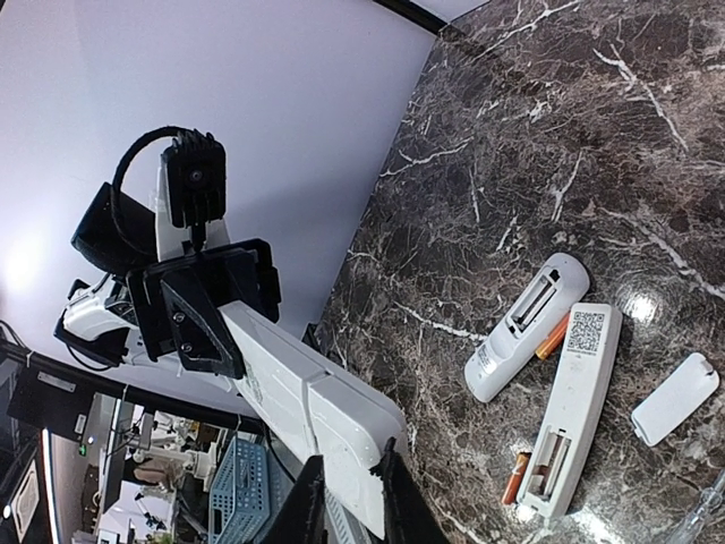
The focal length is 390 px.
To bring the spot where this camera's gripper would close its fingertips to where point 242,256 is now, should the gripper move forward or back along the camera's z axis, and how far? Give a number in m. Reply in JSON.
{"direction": "forward", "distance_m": 0.142}

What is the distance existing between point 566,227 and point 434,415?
22.5 centimetres

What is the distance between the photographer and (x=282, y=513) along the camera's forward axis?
68mm

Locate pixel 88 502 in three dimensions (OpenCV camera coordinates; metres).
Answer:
(-4.249, 3.713, 4.512)

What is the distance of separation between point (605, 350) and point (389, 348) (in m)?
0.322

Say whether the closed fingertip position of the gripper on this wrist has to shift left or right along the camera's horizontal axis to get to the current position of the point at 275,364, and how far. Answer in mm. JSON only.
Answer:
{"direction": "left", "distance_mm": 30}

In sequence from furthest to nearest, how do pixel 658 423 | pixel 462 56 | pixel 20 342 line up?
pixel 20 342 > pixel 462 56 > pixel 658 423

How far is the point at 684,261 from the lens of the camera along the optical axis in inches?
7.31

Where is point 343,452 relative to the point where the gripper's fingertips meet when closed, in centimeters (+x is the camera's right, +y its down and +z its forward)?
(-0.3, 0.6, 2.2)

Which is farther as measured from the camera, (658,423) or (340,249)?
(340,249)

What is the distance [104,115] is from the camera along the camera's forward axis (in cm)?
60.7

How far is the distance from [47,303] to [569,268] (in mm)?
920

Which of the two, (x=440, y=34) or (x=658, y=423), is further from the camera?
(x=440, y=34)

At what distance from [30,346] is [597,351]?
3.332 ft

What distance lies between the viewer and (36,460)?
146.85 inches

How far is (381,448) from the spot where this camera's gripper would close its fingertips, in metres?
0.010

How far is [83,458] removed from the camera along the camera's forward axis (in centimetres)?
497.5

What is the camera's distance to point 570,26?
0.330 m

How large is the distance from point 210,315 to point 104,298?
26.9 centimetres

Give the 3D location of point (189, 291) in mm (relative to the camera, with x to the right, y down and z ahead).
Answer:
(-91, 11, 205)

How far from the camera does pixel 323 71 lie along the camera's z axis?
2.301 feet

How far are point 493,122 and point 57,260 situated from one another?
2.732 feet

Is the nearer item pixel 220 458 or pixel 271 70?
pixel 271 70

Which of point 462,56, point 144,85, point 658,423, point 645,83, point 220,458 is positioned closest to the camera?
point 658,423

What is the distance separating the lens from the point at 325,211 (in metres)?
0.779

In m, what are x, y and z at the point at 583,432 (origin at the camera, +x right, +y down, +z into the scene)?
(0.149, 0.102, 0.204)

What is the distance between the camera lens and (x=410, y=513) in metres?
0.068
